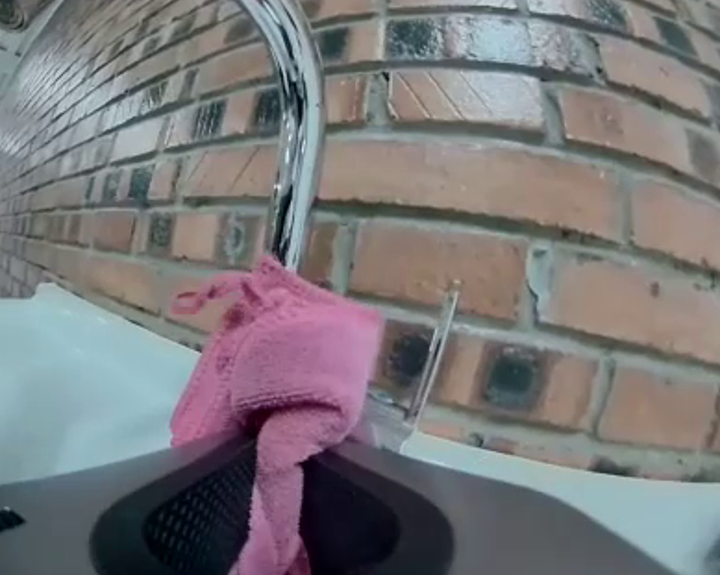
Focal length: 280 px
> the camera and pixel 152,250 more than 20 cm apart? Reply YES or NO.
YES
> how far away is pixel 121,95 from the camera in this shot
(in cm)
27.4 cm
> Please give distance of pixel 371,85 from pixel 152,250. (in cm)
26.3 cm
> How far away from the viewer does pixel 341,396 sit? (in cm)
8.9 cm
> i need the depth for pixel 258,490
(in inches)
3.2 in
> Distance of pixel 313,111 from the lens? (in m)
0.120 m
